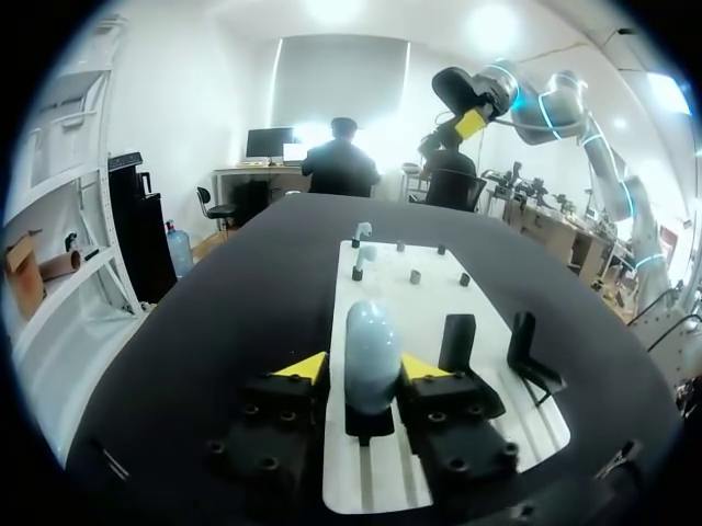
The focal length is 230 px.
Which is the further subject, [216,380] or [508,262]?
[508,262]

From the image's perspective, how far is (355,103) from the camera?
207.5 centimetres

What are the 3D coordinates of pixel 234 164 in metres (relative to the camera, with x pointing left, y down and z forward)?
(1.412, -1.146, 2.096)

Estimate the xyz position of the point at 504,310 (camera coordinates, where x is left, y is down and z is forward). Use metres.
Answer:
(-0.153, 0.046, 0.211)

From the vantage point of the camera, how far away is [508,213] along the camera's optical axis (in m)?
1.846

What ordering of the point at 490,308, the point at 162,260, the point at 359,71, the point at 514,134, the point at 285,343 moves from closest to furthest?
the point at 285,343
the point at 490,308
the point at 162,260
the point at 359,71
the point at 514,134

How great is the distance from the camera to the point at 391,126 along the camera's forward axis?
7.245 ft

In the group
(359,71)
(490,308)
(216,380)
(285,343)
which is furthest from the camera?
(359,71)

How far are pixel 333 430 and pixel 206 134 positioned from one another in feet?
7.934

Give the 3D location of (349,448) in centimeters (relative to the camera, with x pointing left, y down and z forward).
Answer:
(0.6, 8.8, 8.7)

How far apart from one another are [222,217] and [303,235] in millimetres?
1576

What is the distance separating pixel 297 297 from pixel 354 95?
8.714 ft

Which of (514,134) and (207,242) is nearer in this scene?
(207,242)

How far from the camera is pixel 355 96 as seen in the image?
2036mm

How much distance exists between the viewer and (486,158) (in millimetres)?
2336

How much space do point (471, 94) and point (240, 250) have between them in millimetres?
407

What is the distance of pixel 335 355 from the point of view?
0.143 metres

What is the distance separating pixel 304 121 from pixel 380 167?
3.361 feet

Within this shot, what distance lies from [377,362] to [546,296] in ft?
0.976

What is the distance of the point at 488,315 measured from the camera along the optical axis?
19.5 centimetres

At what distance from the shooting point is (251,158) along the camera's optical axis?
2239 mm

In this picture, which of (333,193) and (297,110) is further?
(297,110)

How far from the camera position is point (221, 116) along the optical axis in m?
1.611
